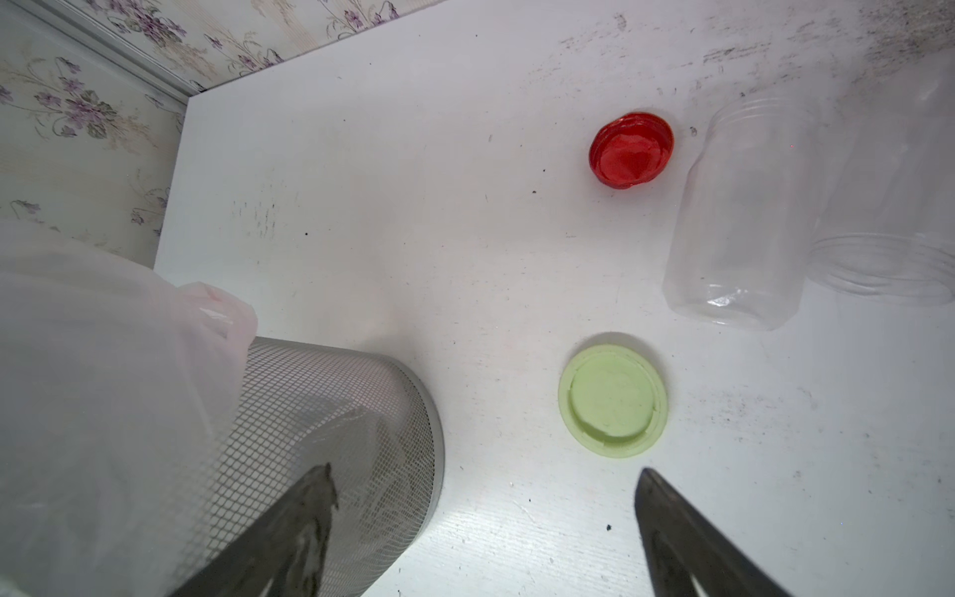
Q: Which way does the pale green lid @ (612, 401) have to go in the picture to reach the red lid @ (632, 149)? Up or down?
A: Up
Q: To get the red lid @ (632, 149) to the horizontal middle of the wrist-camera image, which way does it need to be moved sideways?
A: Left
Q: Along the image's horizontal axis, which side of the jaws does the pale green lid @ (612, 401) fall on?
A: Right
